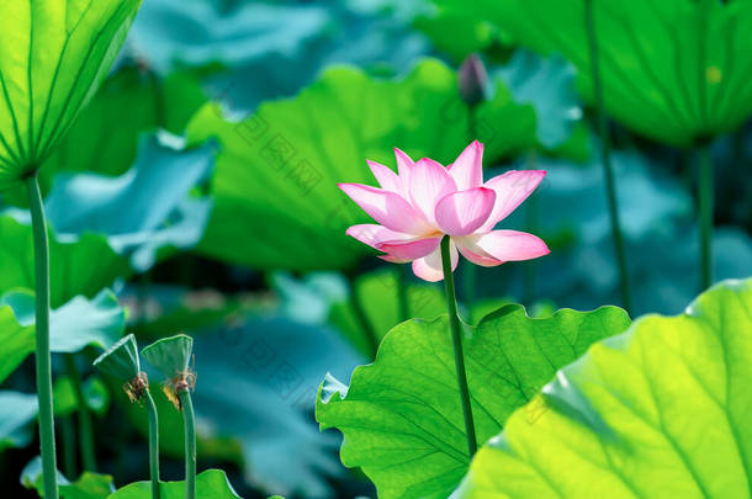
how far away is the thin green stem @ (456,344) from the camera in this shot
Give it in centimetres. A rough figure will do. around 130 cm
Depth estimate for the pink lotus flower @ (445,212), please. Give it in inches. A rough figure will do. around 51 in
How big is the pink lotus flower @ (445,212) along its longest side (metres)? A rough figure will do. around 0.21 m
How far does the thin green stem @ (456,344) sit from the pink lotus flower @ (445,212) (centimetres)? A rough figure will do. around 13 cm
